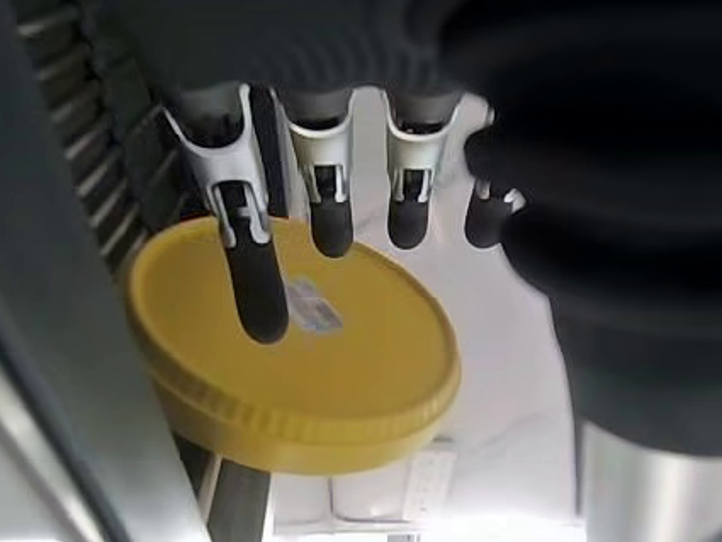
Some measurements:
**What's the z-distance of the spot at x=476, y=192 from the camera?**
roughly 15.8 cm

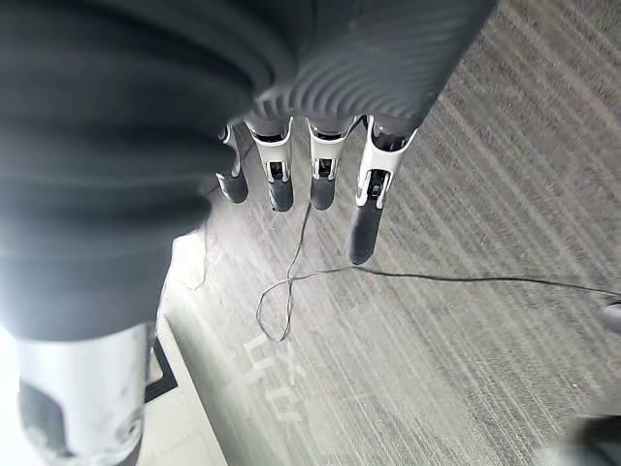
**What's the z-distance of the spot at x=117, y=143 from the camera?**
roughly 4.6 cm

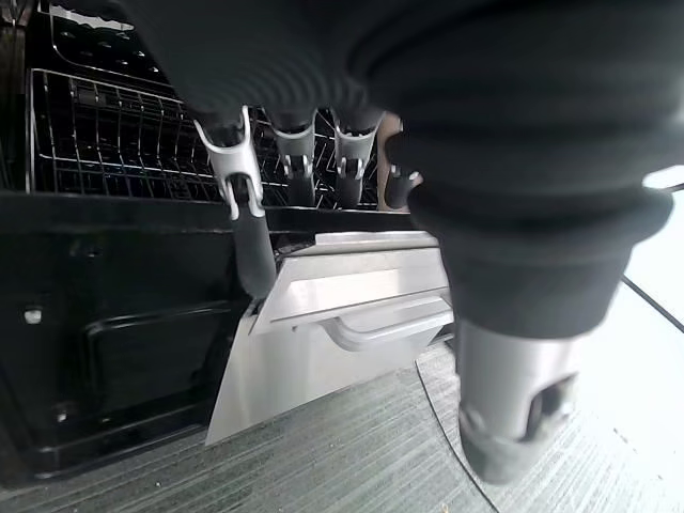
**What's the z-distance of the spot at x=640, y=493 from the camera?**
roughly 91.0 cm

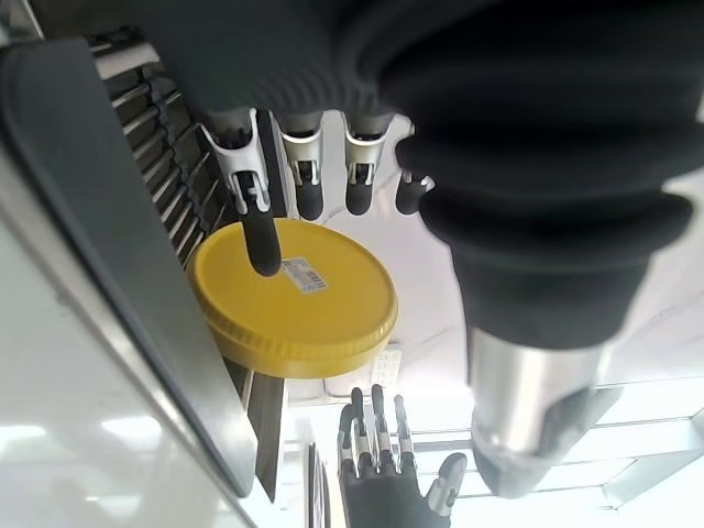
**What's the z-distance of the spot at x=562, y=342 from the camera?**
roughly 6.2 cm

